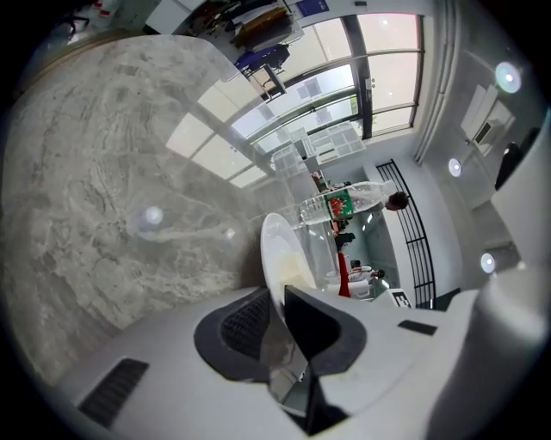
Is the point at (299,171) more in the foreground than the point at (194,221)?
no
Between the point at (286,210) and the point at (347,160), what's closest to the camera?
the point at (286,210)
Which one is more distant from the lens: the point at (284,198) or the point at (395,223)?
the point at (395,223)
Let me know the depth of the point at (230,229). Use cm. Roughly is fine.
about 11 cm
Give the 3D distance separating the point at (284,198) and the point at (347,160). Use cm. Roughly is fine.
about 312 cm
